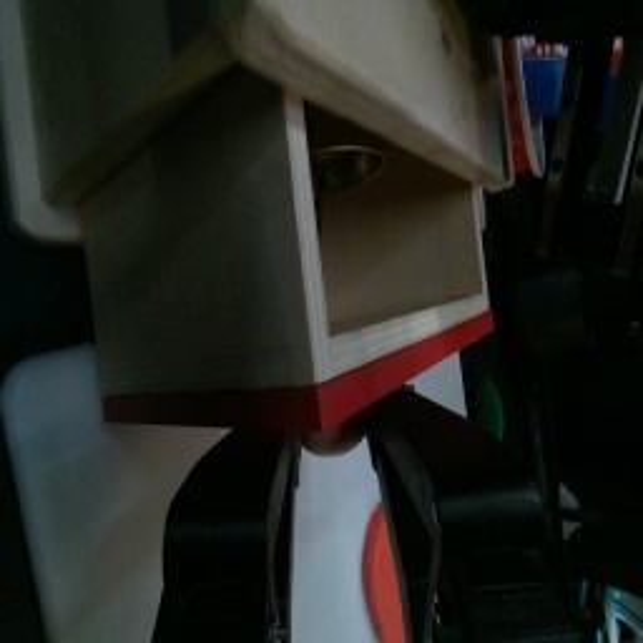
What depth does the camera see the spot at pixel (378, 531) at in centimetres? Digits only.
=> 23.3
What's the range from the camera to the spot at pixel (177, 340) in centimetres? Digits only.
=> 9.2
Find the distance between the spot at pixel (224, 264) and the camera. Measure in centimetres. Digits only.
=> 8.0
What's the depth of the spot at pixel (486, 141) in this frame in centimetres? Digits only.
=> 13.3
